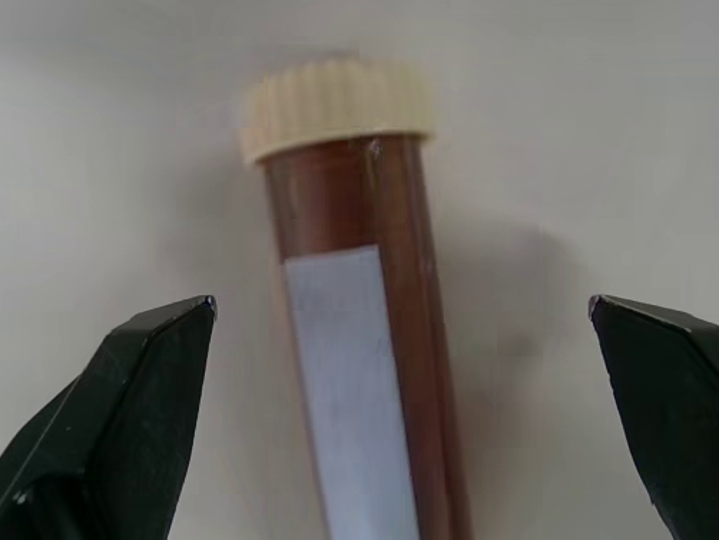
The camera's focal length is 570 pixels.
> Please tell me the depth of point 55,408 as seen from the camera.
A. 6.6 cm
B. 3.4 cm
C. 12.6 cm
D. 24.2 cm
A
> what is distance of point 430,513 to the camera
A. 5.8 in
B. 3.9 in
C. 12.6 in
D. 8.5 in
B
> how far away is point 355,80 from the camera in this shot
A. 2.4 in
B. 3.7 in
B
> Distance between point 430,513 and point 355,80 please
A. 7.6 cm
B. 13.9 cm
A
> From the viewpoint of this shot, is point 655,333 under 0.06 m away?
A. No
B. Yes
A
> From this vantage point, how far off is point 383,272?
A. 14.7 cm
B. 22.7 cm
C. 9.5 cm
C
